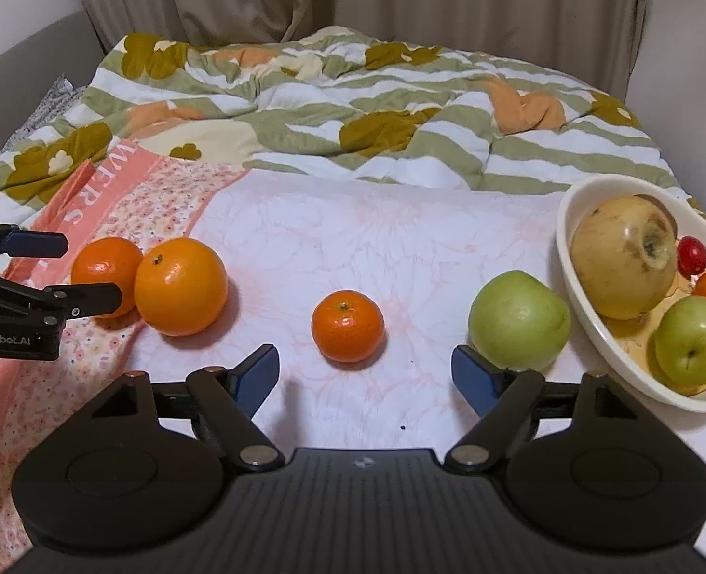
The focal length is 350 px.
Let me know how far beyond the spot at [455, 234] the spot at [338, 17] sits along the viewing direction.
77.3 cm.
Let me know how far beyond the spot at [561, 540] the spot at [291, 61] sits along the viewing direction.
81.0 cm.
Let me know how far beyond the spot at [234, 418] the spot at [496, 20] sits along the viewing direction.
85.1 cm.
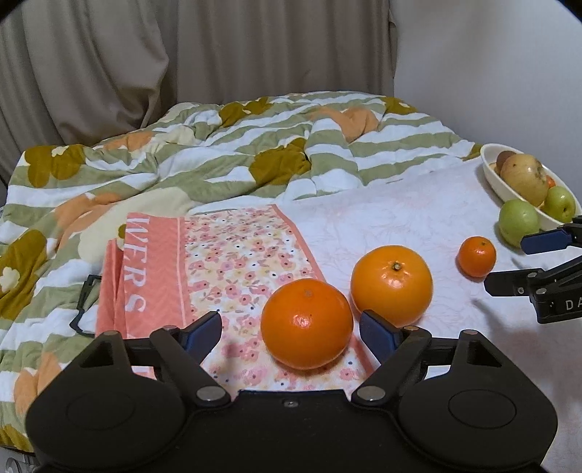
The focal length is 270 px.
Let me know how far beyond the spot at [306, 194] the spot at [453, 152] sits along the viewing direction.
17.5 cm.
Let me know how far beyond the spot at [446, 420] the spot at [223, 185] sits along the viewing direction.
56.1 cm.
